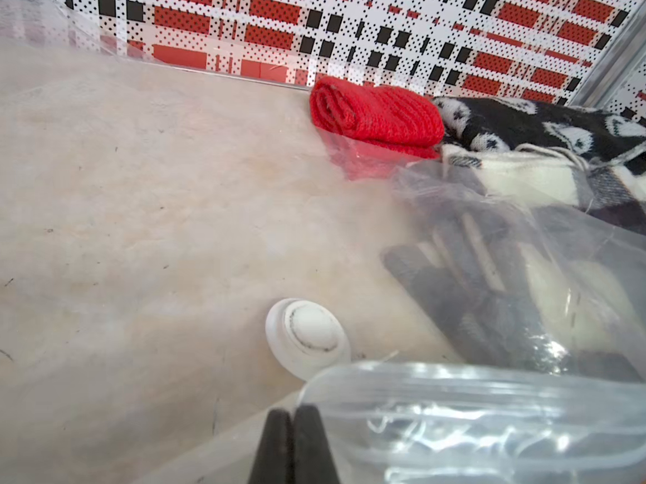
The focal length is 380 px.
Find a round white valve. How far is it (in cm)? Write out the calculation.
Position in the image: (308, 337)
Opposite edges: (271, 351), (339, 320)
Span in the image = sqrt((339 - 271)^2 + (351 - 320)^2) = 75 px
True span: about 4.9 cm
Distance from the camera = focal length * true span / span in the image = 380 * 4.9 / 75 = 24.8 cm
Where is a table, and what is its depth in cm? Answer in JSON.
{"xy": [40, 232], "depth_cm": 23.8}
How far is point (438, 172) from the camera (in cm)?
34.8
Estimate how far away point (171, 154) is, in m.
0.33
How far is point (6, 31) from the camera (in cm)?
41.9
